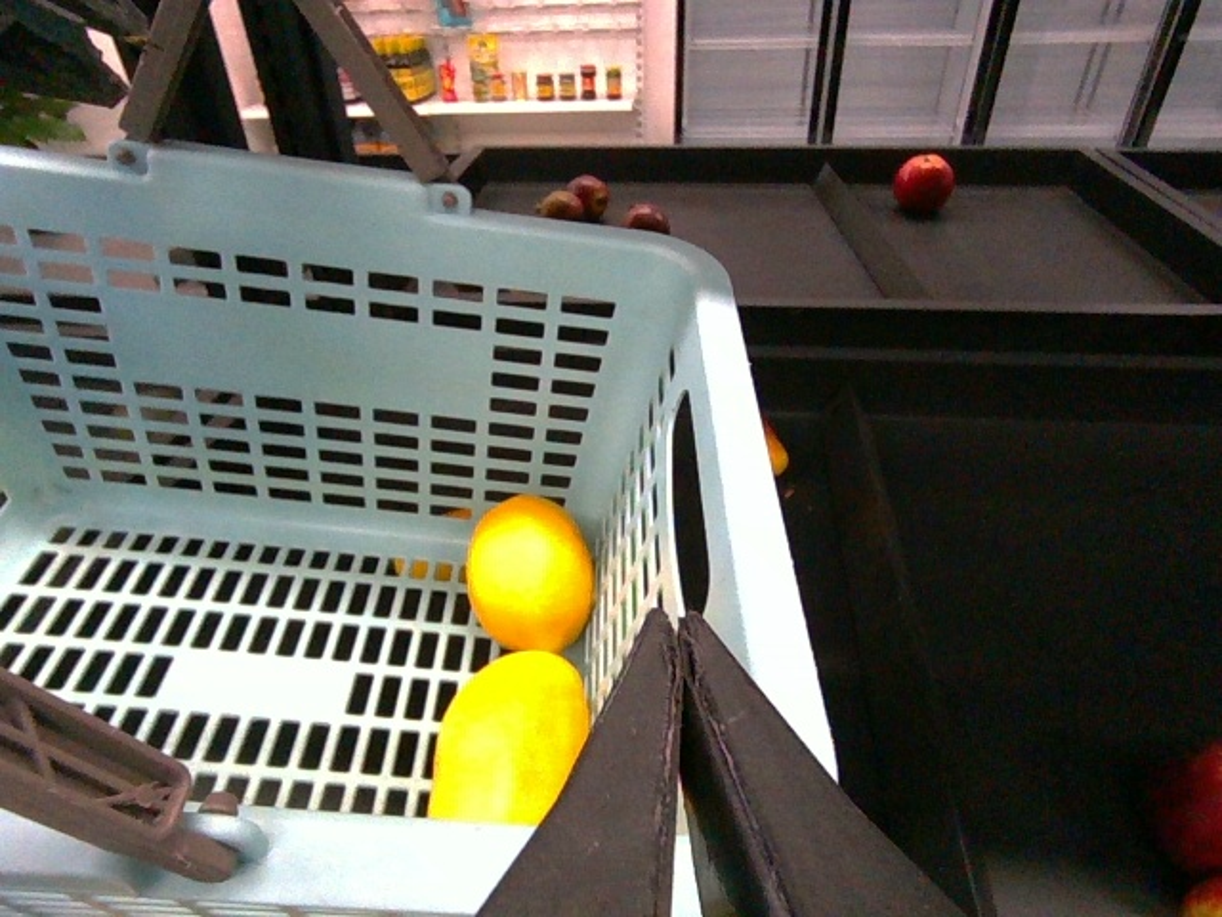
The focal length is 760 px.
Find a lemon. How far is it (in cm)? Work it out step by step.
Pixel: (529, 570)
Edge pixels: (464, 574), (594, 574)
Span in pixels = 594 − 464 = 130 px
Physical span ≈ 6.4 cm
Depth = focal length × physical span / span in pixels = 760 × 6.4 / 130 = 37.4 cm
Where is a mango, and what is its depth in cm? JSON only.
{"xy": [505, 736], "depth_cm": 30.7}
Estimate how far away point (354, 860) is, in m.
0.14
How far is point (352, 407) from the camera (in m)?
0.40
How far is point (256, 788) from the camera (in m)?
0.33
